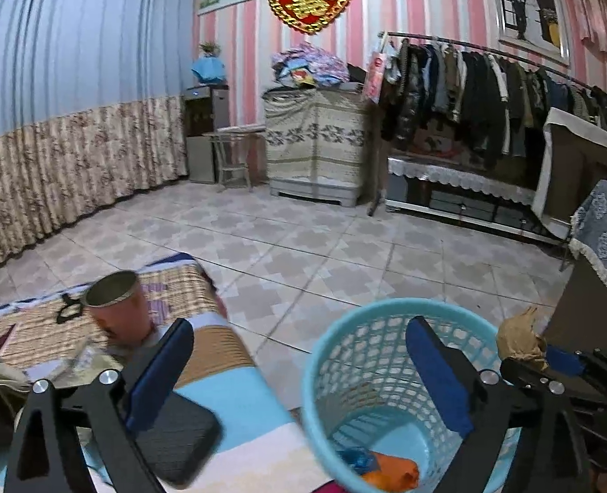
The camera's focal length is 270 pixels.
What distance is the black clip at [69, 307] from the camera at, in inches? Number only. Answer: 11.7
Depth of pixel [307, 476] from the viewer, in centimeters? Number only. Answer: 15.6
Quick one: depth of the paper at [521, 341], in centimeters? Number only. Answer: 15.2
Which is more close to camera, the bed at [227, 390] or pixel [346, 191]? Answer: bed at [227, 390]
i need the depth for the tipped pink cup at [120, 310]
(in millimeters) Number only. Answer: 232
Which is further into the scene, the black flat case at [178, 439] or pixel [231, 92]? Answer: pixel [231, 92]
